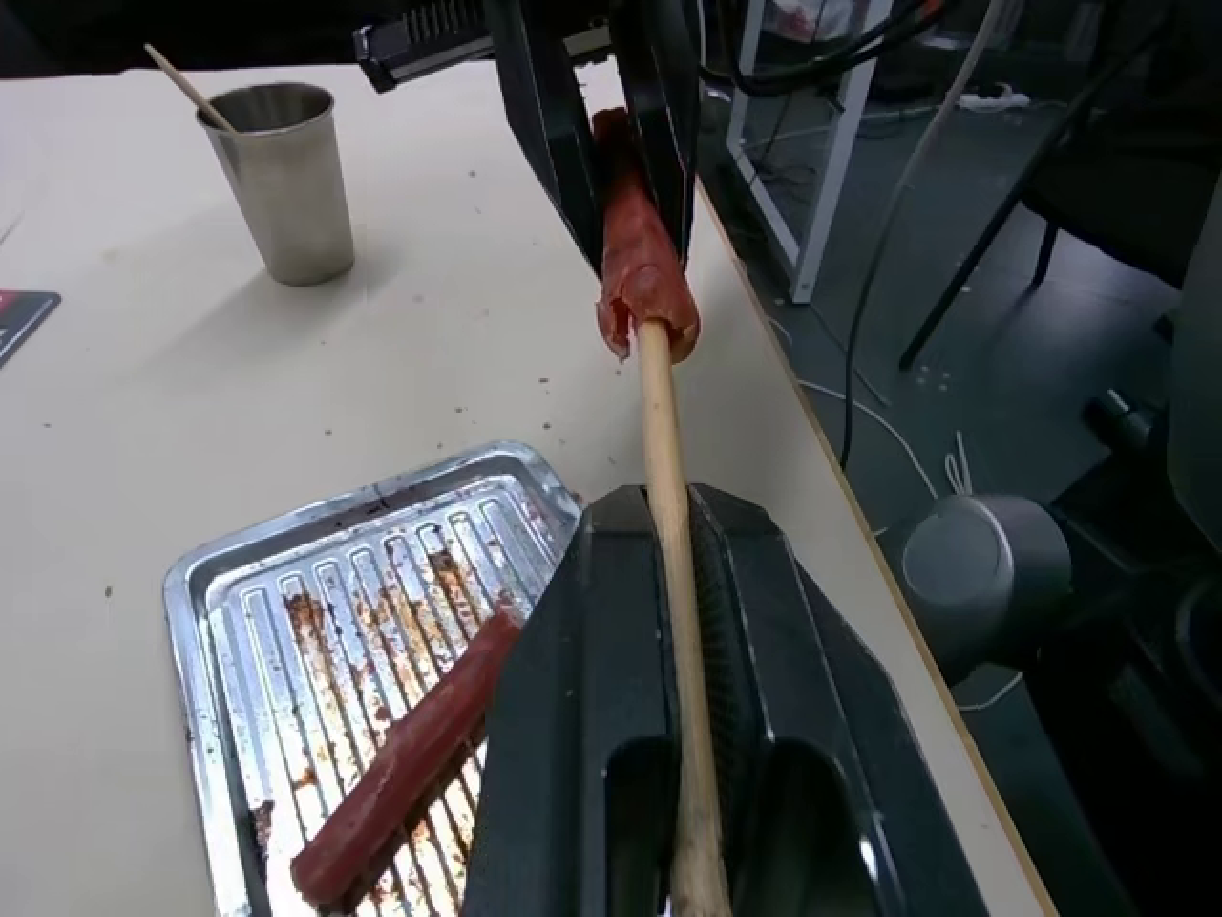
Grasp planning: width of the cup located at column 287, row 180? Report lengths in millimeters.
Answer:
around 53 millimeters
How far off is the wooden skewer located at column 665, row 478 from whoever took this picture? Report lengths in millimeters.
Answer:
around 93 millimeters
